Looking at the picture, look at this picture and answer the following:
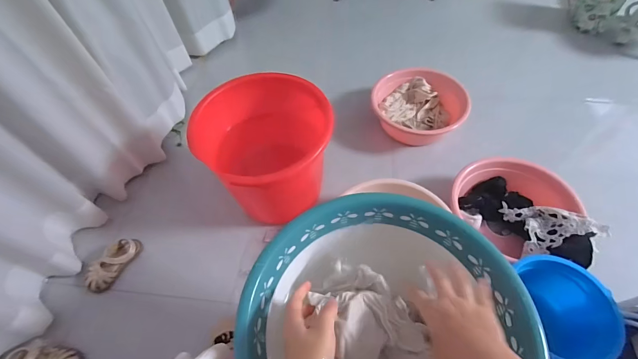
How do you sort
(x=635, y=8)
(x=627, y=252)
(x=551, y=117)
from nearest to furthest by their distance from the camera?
(x=627, y=252), (x=635, y=8), (x=551, y=117)

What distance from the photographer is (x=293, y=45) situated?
1859 millimetres

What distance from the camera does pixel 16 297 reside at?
73.9 cm

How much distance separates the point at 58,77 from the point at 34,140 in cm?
17.3

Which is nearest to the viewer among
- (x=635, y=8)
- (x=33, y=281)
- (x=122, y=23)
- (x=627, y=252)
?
(x=33, y=281)

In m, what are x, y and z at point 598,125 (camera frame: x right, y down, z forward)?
(1.183, -0.229, 1.320)

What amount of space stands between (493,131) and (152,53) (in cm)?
166.9

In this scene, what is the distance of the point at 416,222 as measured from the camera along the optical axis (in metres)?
0.50

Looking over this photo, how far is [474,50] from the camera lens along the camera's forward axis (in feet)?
5.58

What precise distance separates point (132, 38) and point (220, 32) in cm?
49.9

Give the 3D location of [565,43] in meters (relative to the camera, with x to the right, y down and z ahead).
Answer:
(1.094, -0.606, 1.387)

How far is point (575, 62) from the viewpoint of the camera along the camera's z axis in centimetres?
137.6

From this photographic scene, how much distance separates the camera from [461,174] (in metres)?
0.83

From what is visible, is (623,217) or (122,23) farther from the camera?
(623,217)

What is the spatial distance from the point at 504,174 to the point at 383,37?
4.279 feet

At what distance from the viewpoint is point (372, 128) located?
3.432 ft

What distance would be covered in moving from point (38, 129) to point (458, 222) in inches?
37.94

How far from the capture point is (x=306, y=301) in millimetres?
429

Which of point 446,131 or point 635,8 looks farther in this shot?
point 635,8

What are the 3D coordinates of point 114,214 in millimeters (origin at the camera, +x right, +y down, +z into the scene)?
(-603, 102, 922)

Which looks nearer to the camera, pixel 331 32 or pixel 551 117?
pixel 551 117

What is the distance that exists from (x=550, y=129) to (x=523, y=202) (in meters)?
0.93

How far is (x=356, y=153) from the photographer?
36.77 inches
